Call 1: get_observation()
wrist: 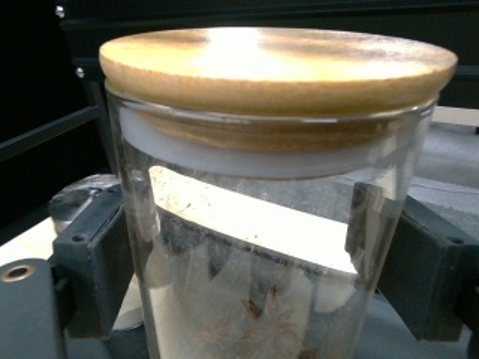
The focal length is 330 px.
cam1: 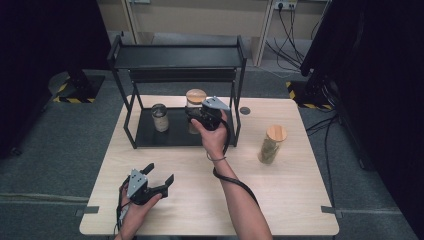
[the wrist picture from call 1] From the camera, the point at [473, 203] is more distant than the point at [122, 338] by 118.4 cm.
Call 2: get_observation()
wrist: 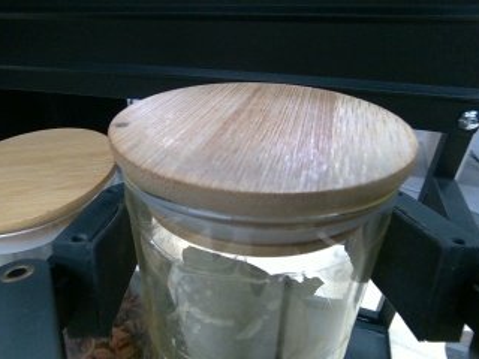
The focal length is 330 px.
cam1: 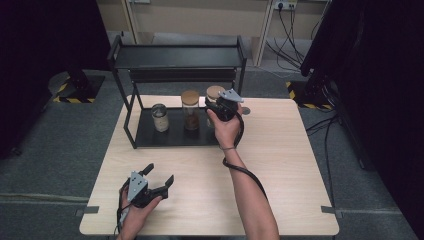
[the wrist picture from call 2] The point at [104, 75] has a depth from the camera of 18.8 cm.
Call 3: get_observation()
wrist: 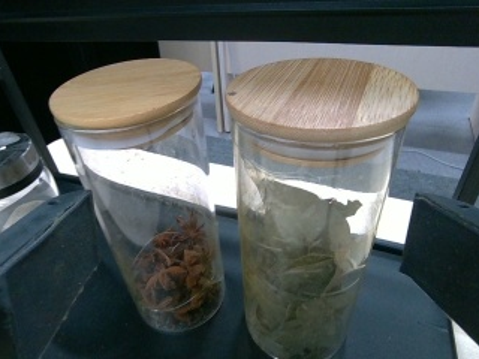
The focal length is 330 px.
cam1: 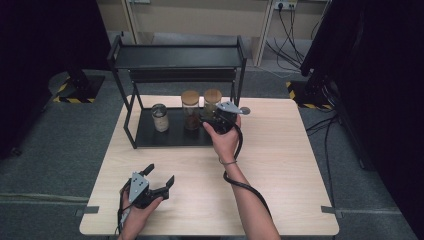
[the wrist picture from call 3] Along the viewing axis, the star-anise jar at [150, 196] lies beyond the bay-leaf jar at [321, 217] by 2.2 cm.
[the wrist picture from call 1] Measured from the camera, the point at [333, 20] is 17.9 cm away.
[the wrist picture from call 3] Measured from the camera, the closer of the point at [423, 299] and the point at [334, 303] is the point at [334, 303].
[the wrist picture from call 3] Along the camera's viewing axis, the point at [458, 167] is 146.9 cm out.
